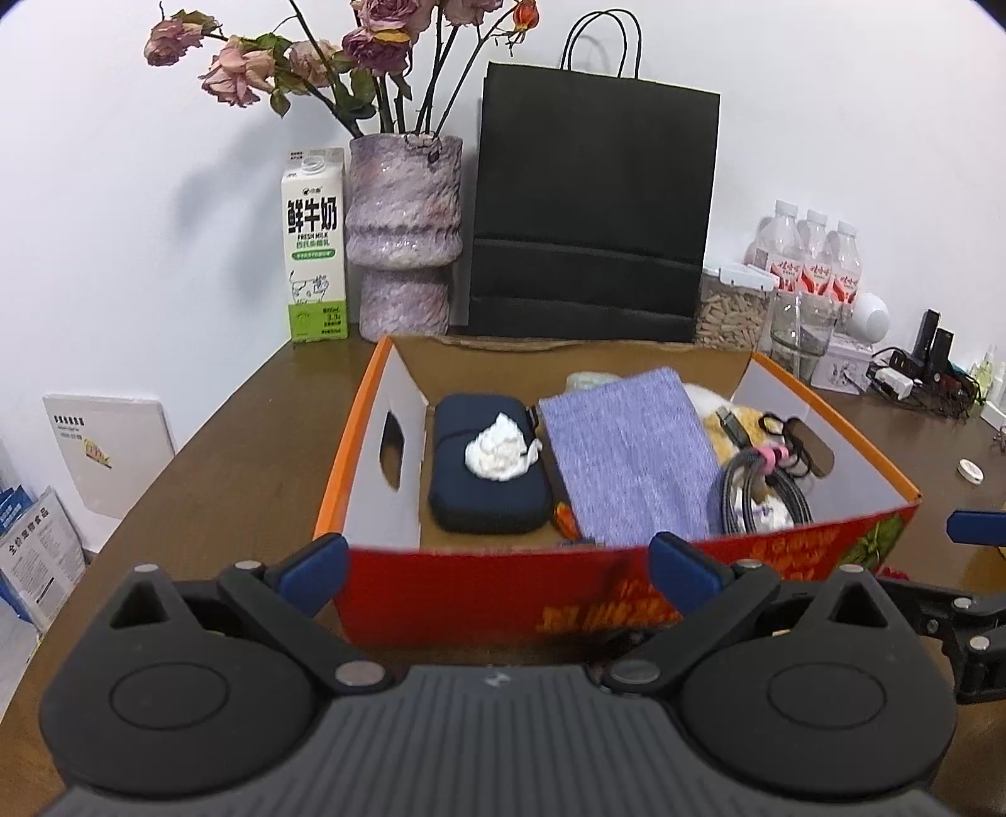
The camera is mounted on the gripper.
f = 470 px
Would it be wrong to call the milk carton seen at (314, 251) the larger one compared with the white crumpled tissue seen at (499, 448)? no
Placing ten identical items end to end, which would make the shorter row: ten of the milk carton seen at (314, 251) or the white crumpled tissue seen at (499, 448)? the white crumpled tissue
